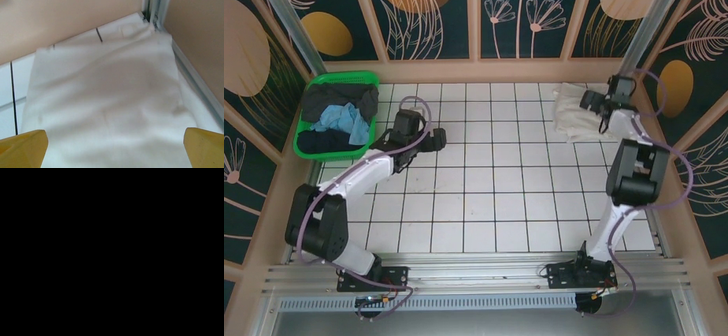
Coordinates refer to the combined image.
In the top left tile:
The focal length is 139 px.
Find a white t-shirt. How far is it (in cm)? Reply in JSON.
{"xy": [105, 98], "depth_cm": 21.3}
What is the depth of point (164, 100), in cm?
20.0
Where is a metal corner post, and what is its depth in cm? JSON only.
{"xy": [154, 10], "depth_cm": 30.2}
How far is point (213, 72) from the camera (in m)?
0.22
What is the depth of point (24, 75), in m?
0.28
